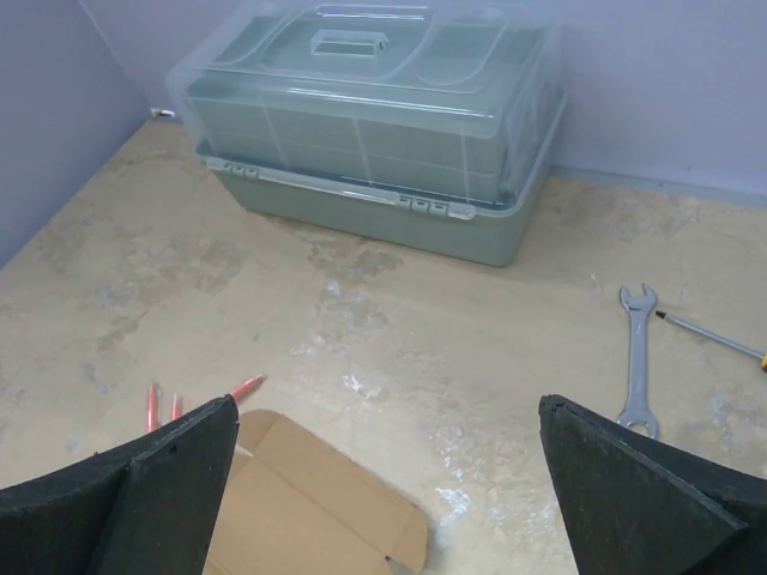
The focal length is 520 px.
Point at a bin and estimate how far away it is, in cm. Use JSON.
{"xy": [369, 120], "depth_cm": 49.2}
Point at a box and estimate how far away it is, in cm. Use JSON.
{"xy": [310, 504], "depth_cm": 48.9}
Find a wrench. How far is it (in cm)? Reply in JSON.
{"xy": [636, 361], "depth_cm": 50.3}
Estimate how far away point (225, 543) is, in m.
0.481
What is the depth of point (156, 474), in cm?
9.4
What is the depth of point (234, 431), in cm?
14.2
